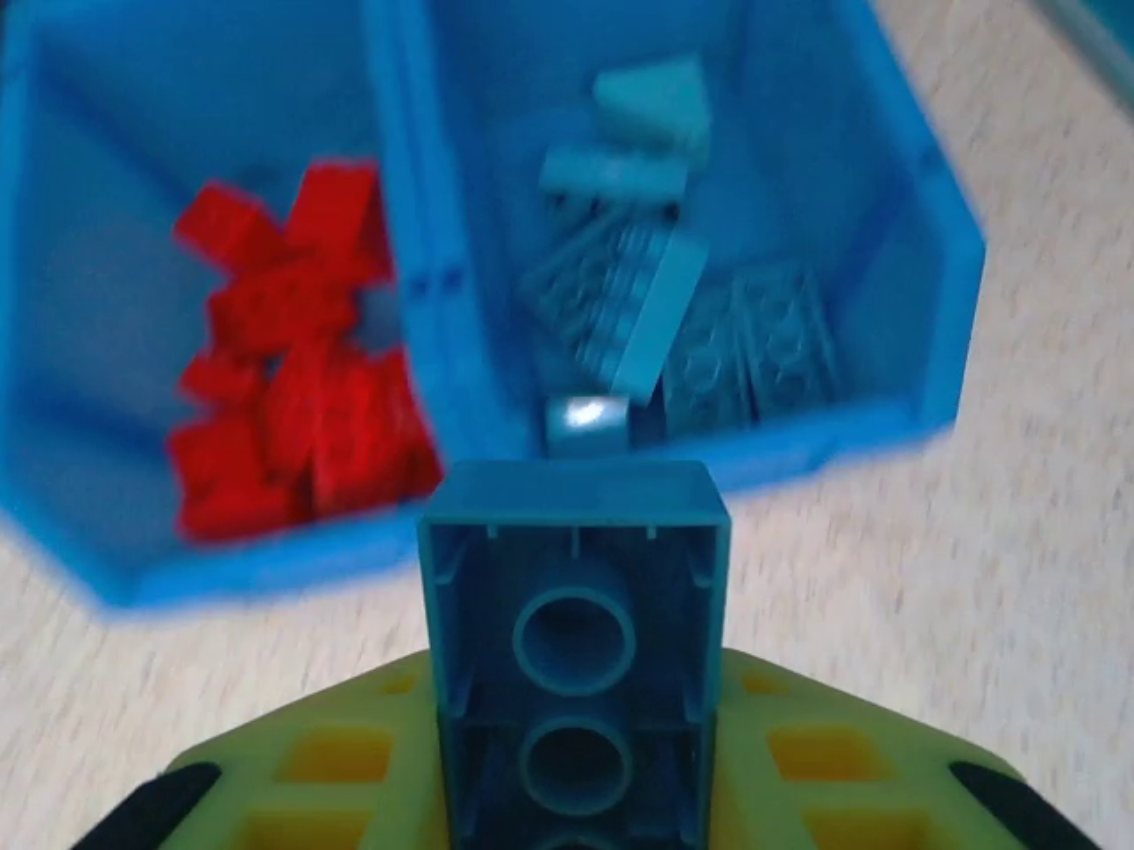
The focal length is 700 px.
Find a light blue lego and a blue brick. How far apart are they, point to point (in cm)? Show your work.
Light blue lego: at (656, 107), depth: about 30.9 cm
Blue brick: at (564, 571), depth: about 7.4 cm
Gap across the image: about 16.5 cm
Depth gap = 30.9 - 7.4 = 23.5 cm
Straight-line distance = sqrt(gap across the image^2 + depth gap^2) = sqrt(16.5^2 + 23.5^2) = 28.7 cm
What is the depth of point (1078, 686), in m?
0.25
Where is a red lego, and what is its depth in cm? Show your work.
Position in the image: (225, 225)
Opposite edges: (194, 201), (273, 261)
Apparent span = sqrt((273 - 194)^2 + (261 - 201)^2) = 99 px
Real span: about 4.4 cm
Distance = focal length * real span / apparent span = 700 * 4.4 / 99 = 31.1 cm
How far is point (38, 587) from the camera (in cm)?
31.4
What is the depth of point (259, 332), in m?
0.31
